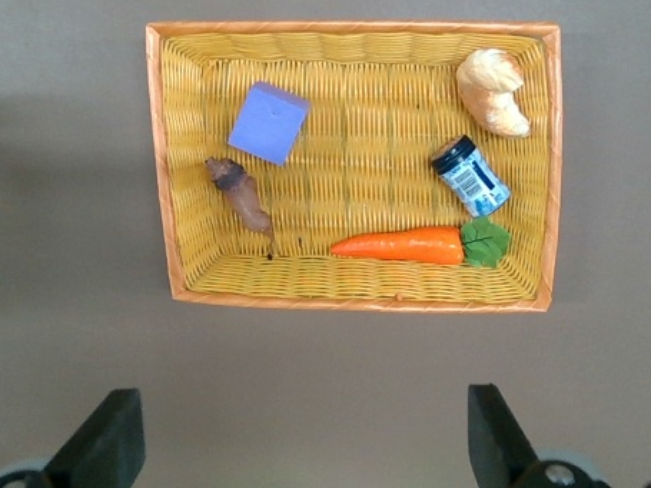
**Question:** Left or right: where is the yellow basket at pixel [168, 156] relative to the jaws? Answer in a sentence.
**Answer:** Compared with the jaws, the yellow basket at pixel [168, 156] is off to the left.

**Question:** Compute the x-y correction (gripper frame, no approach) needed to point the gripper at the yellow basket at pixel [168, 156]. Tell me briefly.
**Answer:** Move 159mm to the left and 50mm up.

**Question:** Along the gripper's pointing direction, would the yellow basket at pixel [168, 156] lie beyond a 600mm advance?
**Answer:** no

